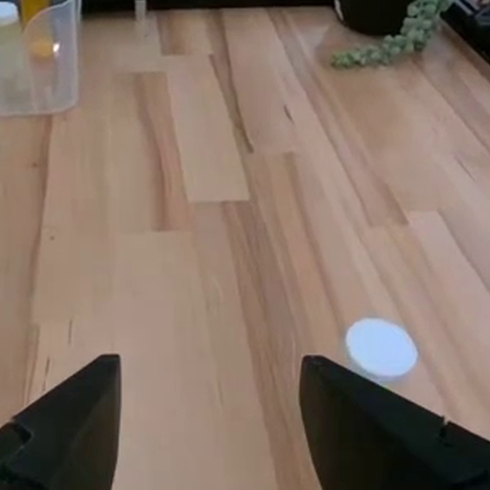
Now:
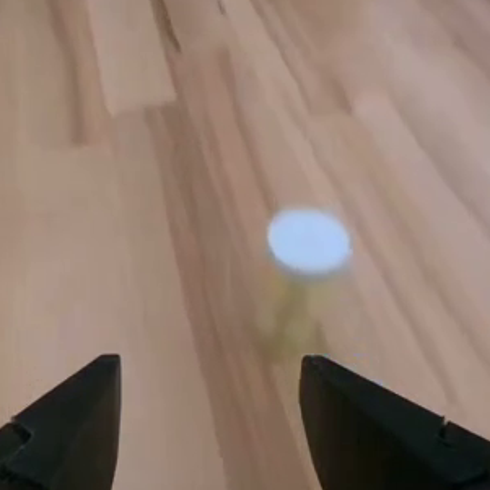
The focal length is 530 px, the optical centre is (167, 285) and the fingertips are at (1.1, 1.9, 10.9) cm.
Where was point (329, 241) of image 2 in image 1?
[398, 349]
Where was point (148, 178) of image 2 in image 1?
[224, 267]
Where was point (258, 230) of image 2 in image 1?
[320, 323]
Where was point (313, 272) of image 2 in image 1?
[385, 375]
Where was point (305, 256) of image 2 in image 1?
[378, 360]
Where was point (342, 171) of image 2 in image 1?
[396, 277]
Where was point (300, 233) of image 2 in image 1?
[372, 338]
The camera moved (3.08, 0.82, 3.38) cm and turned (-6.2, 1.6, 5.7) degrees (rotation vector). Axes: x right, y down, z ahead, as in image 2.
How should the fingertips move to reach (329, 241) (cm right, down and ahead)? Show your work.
In image 1: (398, 349)
Lens distortion: small
Without the rotation = (398, 349) rotated by (6.2, -1.6, -5.7) degrees = (382, 269)
Disparity in x = 382 - 329 = 53 px
Pixels from centre = 382 - 167 = 215 px
Depth = (focal length * move right - pixels from centre * move ahead) / disparity = (530 * 3.08 - 215 * 3.38) / 53 = (1632.4 - 726.7) / 53 = 905.7 / 53 = 17.1 cm
Right of the camera = (x - centre x) * depth / focal length = (329 - 167) * 17.1 / 530 = 5.2 cm
Down from the camera = (y - centre y) * depth / focal length = (241 - 285) * 17.1 / 530 = -1.4 cm
From the fingertips = (right, down, depth) - fingertips = (5.2, -1.4, 17.1) - (1.1, 1.9, 10.9) = (4.1, -3.3, 6.2) cm
Would the fingertips close on that exact spot? no
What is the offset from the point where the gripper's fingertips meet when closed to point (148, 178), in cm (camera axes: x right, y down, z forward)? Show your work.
In image 1: (224, 267)
Lens distortion: small
Without the rotation = (224, 267) rotated by (6.2, -1.6, -5.7) degrees = (205, 204)
Disparity in x = 205 - 148 = 57 px
Pixels from centre = 205 - 167 = 38 px
Depth = (focal length * move right - pixels from centre * move ahead) / disparity = (530 * 3.08 - 38 * 3.38) / 57 = (1632.4 - 128.44) / 57 = 1503.96 / 57 = 26.4 cm
Right of the camera = (x - centre x) * depth / focal length = (148 - 167) * 26.4 / 530 = -0.9 cm
Down from the camera = (y - centre y) * depth / focal length = (178 - 285) * 26.4 / 530 = -5.3 cm
From the fingertips = (right, down, depth) - fingertips = (-0.9, -5.3, 26.4) - (1.1, 1.9, 10.9) = (-2.0, -7.2, 15.5) cm
Would the fingertips close on that exact spot? no
